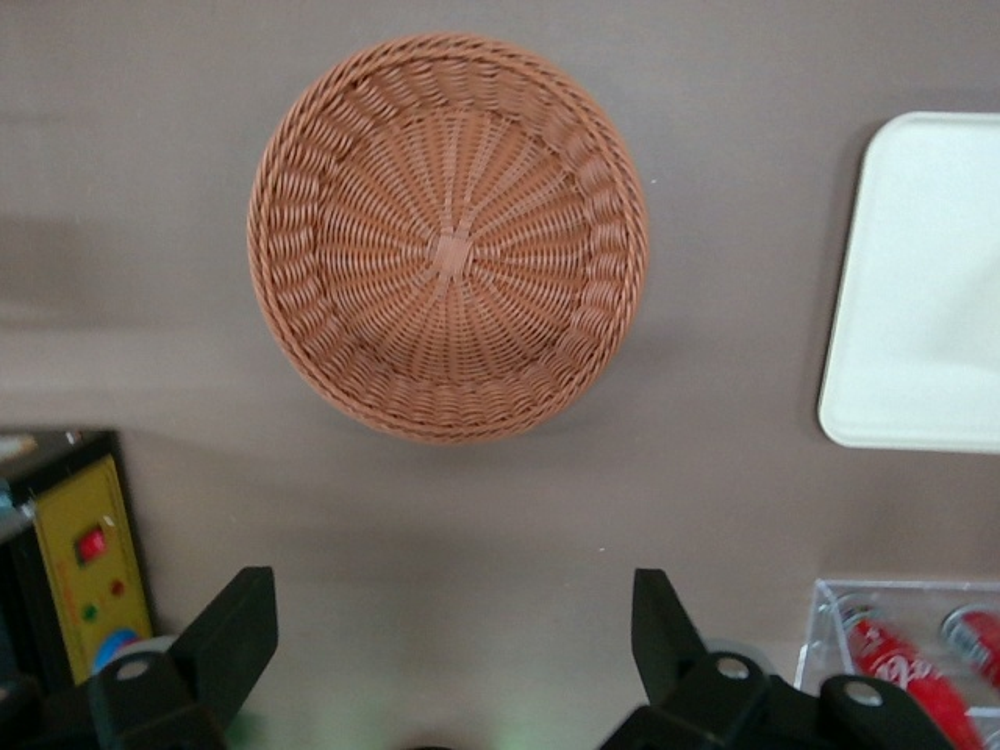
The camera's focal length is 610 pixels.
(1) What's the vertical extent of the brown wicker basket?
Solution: About 56 mm.
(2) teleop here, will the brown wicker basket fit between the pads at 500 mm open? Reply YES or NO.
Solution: YES.
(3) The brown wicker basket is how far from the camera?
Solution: About 483 mm.
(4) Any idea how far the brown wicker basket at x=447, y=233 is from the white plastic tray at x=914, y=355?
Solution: About 398 mm.
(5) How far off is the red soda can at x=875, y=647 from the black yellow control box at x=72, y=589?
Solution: About 667 mm.
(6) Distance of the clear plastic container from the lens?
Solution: About 563 mm.
